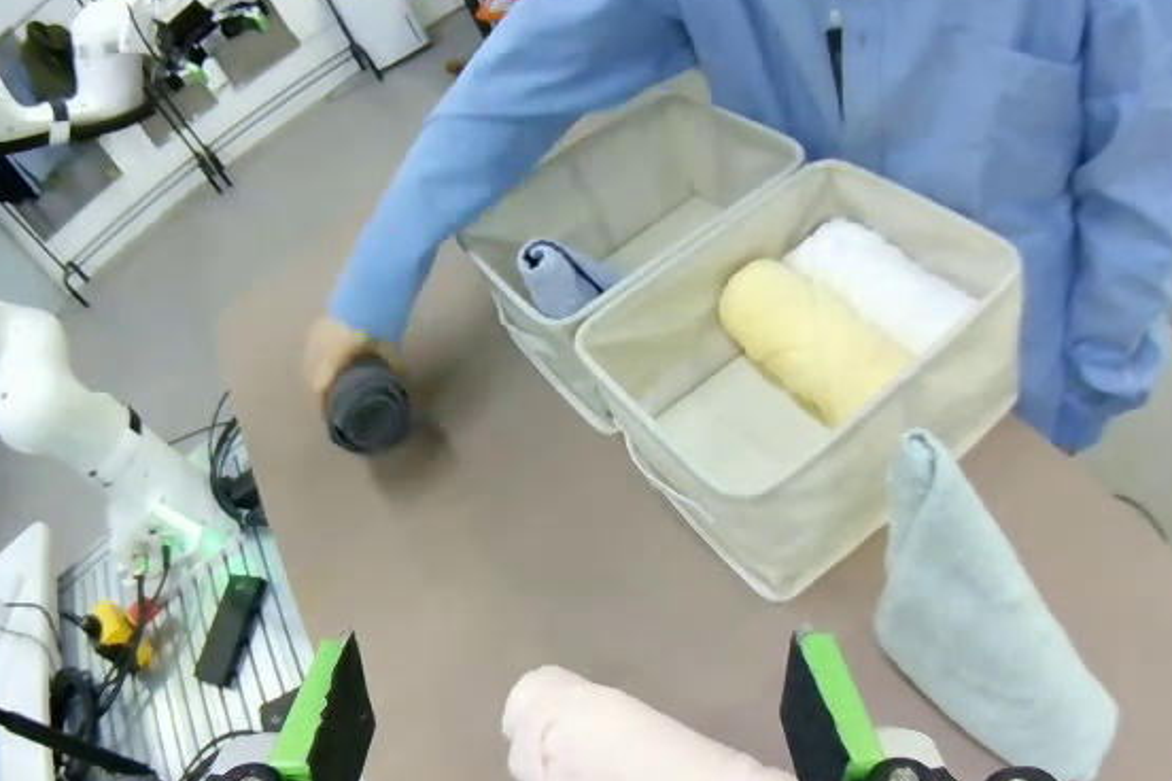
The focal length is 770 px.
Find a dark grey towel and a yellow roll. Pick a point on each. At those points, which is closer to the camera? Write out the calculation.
Dark grey towel: at (368, 414), depth ≈ 69.7 cm
Yellow roll: at (797, 330), depth ≈ 58.0 cm
Compare the depths: 58.0 < 69.7
Answer: yellow roll
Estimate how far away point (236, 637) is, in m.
0.90
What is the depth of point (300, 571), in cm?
73.3
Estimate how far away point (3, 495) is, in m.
2.86
